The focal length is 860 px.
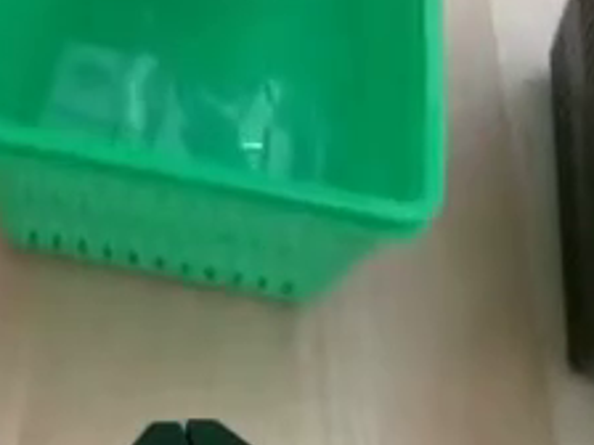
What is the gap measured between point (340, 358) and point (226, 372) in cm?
3.1

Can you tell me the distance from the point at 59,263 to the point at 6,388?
0.129 ft

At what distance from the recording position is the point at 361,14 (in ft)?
0.879

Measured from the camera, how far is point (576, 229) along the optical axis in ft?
0.862

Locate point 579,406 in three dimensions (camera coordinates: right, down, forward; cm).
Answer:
(7.2, 4.9, 24.3)

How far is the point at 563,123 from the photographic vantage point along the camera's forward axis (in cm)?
29.4

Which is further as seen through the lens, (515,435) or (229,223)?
(515,435)

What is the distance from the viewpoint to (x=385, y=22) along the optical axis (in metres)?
0.243

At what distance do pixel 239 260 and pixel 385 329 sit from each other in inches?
1.94

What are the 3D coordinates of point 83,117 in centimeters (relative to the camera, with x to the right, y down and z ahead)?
(-6.3, -3.1, 25.4)

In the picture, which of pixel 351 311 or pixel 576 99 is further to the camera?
pixel 576 99

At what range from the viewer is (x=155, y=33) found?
279mm

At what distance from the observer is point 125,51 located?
0.892 ft

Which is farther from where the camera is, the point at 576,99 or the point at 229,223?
the point at 576,99

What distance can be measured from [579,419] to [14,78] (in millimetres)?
172

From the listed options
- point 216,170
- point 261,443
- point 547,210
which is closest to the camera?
point 216,170

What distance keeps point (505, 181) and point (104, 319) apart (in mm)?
131

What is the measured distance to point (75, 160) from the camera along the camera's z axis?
0.584 feet

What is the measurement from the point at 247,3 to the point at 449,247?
10.4 cm

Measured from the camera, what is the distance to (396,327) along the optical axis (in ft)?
0.796

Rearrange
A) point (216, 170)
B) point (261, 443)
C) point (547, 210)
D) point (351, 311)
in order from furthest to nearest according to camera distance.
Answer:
point (547, 210) > point (351, 311) > point (261, 443) > point (216, 170)

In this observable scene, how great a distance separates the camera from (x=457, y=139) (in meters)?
0.288

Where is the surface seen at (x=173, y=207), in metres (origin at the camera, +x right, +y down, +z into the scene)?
(-0.028, -0.003, 0.193)
